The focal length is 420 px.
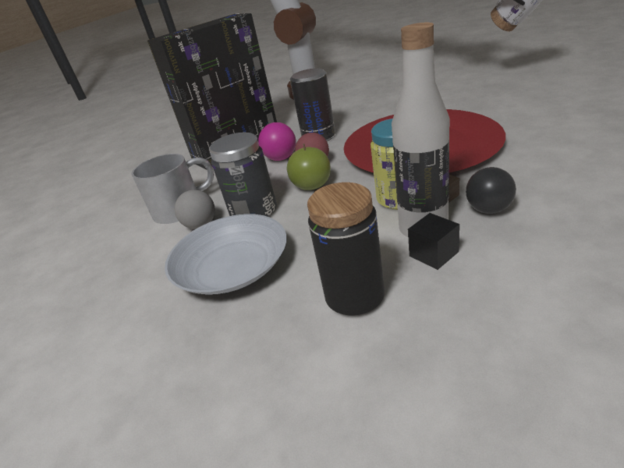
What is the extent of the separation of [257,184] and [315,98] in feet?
0.831

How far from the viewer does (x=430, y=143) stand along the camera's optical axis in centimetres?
43.3

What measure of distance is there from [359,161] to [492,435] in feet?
1.498

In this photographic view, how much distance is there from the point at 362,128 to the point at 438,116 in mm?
365

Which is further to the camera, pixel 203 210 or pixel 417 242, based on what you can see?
pixel 203 210

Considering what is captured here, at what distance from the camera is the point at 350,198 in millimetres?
372

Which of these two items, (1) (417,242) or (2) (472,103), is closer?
(1) (417,242)

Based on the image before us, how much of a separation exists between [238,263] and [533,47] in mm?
956

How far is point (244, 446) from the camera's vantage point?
0.335 metres

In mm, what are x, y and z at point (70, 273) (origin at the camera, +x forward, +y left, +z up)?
(583, 335, -55)

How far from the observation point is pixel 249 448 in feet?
1.094

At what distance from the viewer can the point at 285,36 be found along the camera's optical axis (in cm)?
94.6

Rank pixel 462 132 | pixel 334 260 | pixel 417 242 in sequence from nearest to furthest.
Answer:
pixel 334 260
pixel 417 242
pixel 462 132

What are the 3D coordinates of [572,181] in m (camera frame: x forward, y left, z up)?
(0.549, -0.340, 0.069)

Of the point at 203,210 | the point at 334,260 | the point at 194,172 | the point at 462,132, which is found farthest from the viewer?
the point at 194,172

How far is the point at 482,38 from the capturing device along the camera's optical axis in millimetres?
1181

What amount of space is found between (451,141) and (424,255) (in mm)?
308

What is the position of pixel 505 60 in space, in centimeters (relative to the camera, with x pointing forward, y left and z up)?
(99.3, -45.6, 41.0)

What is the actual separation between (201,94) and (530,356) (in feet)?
2.067

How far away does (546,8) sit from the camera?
133.7cm

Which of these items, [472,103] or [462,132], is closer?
[462,132]

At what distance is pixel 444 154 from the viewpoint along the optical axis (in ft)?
1.471

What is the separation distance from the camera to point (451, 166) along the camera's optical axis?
2.005 ft
